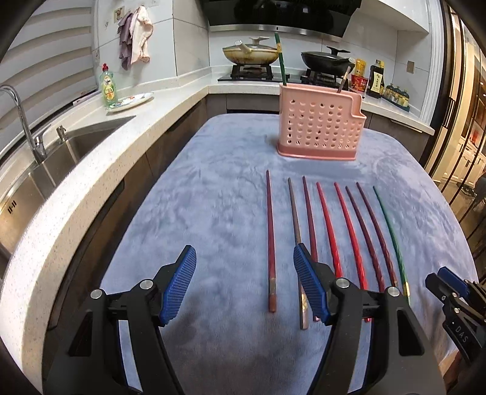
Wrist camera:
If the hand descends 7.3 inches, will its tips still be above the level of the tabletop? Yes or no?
No.
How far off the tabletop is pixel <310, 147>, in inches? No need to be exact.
Approx. 1 inch.
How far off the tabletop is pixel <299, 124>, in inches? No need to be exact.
Approx. 3 inches.
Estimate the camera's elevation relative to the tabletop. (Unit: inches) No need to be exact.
Approx. 8 inches.
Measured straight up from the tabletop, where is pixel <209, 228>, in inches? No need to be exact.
Approx. 0 inches.
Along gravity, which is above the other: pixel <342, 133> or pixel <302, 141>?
Pixel <342, 133>.
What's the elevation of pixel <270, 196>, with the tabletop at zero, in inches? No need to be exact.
Approx. 0 inches.
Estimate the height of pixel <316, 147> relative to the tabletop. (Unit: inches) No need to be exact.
Approx. 1 inch.
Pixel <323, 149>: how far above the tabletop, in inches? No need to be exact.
Approx. 1 inch.
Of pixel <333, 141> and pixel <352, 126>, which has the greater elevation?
Pixel <352, 126>.
